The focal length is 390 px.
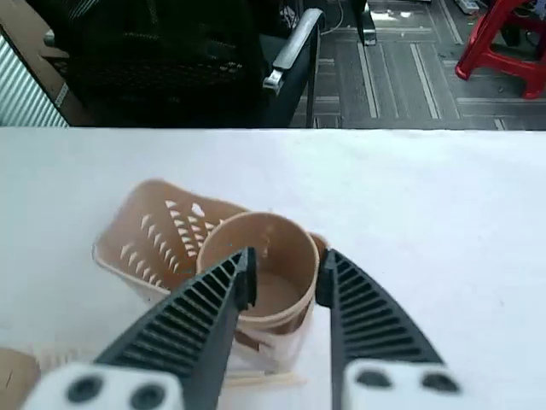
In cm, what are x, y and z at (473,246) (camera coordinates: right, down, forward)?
(21.5, 4.9, 40.7)

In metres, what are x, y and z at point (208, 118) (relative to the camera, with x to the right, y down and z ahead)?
(-0.125, -0.170, 0.811)

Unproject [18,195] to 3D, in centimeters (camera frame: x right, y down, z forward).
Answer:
(-30.3, -0.5, 47.1)

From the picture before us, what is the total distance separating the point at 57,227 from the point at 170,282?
0.647 ft

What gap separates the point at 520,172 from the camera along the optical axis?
1.472ft

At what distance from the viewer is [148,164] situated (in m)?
0.484

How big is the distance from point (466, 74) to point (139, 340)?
177.0cm

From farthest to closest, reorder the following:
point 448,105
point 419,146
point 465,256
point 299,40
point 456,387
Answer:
point 448,105 > point 299,40 > point 419,146 > point 465,256 > point 456,387

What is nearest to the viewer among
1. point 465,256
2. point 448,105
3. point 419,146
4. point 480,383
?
point 480,383

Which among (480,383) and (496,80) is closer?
(480,383)

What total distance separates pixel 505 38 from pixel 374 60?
534 mm

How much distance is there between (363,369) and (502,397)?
13.61 inches

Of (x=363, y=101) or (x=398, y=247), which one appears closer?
(x=398, y=247)

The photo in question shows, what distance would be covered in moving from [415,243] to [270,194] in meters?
0.166

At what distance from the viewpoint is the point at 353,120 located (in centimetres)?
148.8

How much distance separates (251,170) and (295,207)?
0.074m

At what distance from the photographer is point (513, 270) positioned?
39.3 cm

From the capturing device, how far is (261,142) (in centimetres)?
49.2

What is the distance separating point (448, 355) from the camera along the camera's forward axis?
0.355 meters

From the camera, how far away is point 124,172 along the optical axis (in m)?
0.479

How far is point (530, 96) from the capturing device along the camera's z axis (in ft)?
4.890

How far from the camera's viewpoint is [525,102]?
149.3 cm

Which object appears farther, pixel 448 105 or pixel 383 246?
pixel 448 105
